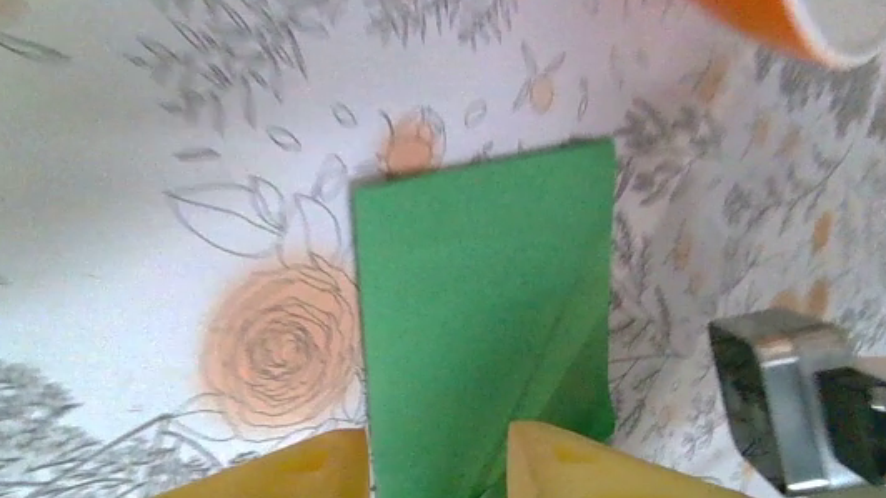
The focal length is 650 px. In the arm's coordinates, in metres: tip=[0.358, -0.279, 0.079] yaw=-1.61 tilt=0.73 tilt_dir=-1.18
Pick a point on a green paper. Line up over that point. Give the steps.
Green paper: pixel (482, 258)
Spot straight below the gripper: (254, 340)
Gap right in the picture ≈ 0.068 m
Gap up in the picture ≈ 0.008 m
Picture right, in the arm's axes = (cos(yaw), sin(yaw)) = (cos(-1.61), sin(-1.61)) = (-0.039, -0.999)
Picture up, in the arm's axes = (-sin(yaw), cos(yaw)) = (0.999, -0.039)
Move = gap right * picture right + gap up * picture up = 0.068 * (-0.039, -0.999) + 0.008 * (0.999, -0.039) = (0.005, -0.068) m
Goal = tip + move = (0.358, -0.279) + (0.005, -0.068) = (0.363, -0.347) m
Length of the move = sqrt(0.005^2 + (-0.068)^2) = 0.068 m
Already lined up (within 0.02 m)? 0.068 >= 0.02, so no
